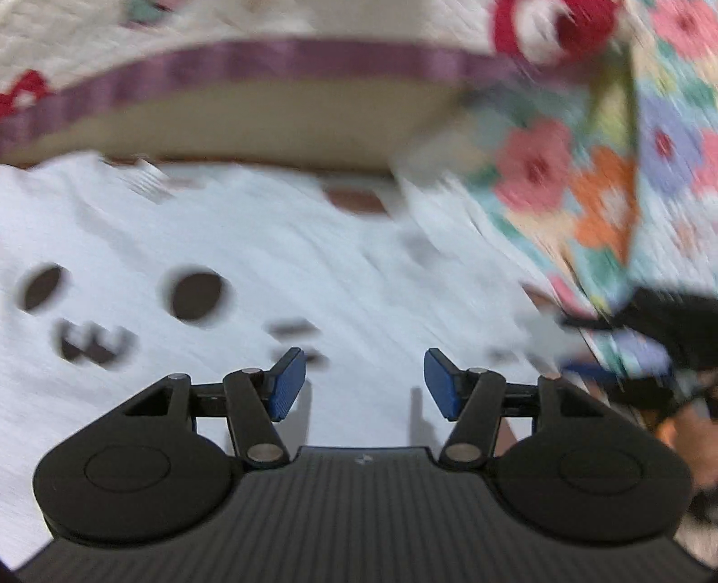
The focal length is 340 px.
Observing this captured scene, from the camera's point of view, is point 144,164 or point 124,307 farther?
point 144,164

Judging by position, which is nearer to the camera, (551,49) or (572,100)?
(551,49)

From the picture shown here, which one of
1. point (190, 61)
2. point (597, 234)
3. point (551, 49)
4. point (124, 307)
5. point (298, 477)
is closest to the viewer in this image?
point (298, 477)

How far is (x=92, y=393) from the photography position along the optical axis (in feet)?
0.47

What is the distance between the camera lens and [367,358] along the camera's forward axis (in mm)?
230

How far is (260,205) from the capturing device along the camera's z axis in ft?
1.03

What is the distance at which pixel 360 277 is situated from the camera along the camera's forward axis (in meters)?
0.29

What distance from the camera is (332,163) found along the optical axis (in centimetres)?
40.7

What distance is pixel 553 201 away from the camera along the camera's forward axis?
0.47 metres

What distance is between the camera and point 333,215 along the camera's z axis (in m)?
0.35

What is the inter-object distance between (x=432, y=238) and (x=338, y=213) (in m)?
0.11

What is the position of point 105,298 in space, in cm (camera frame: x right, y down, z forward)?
(-17.6, 0.6, 18.5)

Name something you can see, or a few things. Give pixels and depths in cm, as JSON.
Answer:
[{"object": "floral quilt", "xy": [584, 192], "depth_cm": 44.4}, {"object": "white T-shirt", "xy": [250, 251], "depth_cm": 26.7}]

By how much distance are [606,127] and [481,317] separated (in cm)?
38.0

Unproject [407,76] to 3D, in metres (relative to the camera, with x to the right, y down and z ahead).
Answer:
(0.051, -0.227, 0.301)

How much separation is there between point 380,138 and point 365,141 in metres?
0.02

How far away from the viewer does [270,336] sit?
8.52 inches

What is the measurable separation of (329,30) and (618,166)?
447 millimetres
